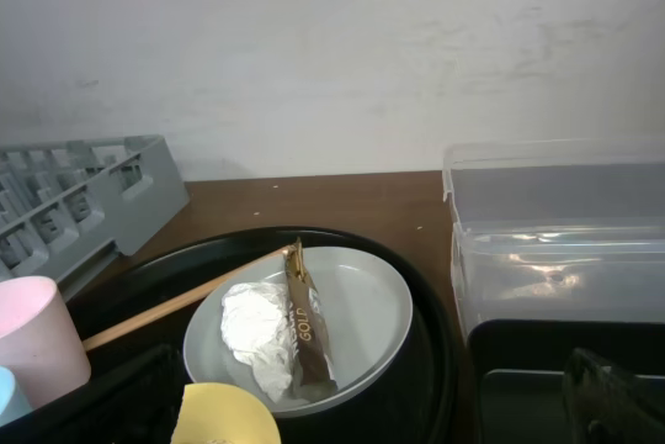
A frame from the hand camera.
Prompt: From the camera's perspective, if the gripper moves sideways to knock the blue cup seen at (3, 401) aside, is the gripper side closest to the blue cup seen at (3, 401) its left or right?
Response: Left

Prompt: The blue cup seen at (3, 401) never gets reached by a sideways scan starting at the image centre if the scan goes which way, left or right?
Response: Right

